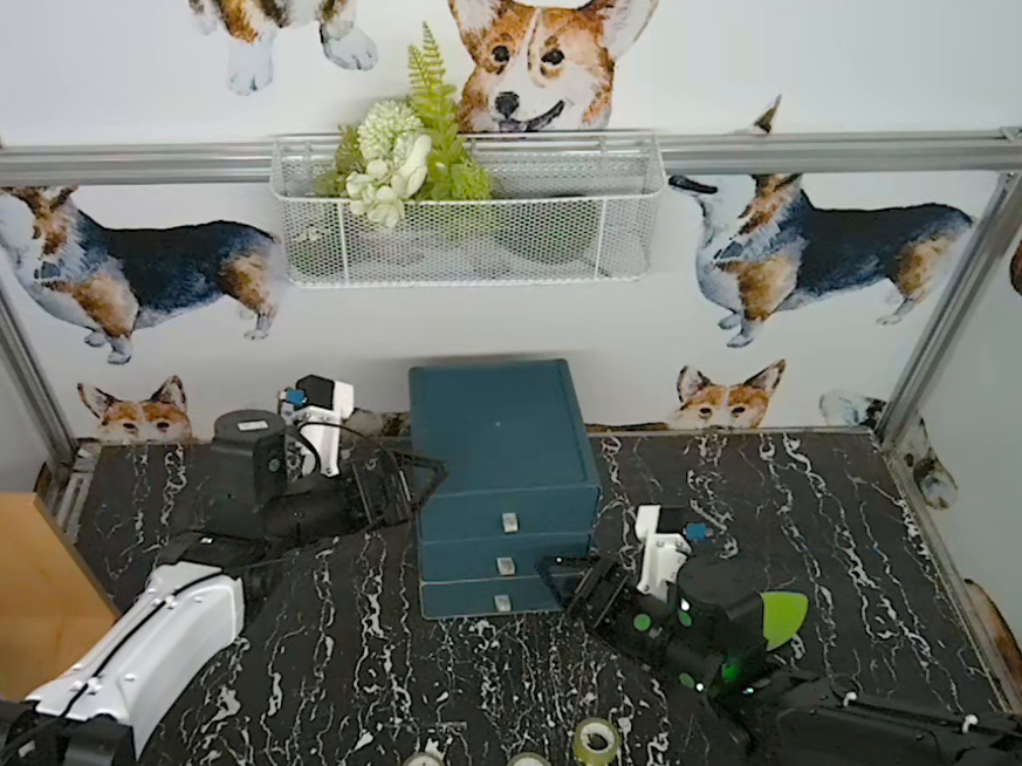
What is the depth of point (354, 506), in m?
0.77
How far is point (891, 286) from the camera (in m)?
1.11
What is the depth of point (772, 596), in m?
1.07
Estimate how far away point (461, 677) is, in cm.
100.0
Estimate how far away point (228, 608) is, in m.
0.63
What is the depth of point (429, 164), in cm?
80.7
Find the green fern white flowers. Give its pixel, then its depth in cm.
(396, 155), 80.8 cm
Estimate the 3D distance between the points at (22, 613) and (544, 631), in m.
0.59
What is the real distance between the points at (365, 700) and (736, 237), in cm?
70.0
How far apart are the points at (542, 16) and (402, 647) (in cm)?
68.3
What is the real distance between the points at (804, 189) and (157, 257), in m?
0.76
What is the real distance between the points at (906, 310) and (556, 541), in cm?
58.7
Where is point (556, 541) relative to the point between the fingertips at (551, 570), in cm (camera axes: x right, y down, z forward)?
1.5, -2.7, 7.9
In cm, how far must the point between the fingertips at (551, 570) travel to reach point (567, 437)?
15.5
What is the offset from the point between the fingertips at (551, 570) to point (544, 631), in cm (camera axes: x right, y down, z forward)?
1.1, 8.3, 16.3
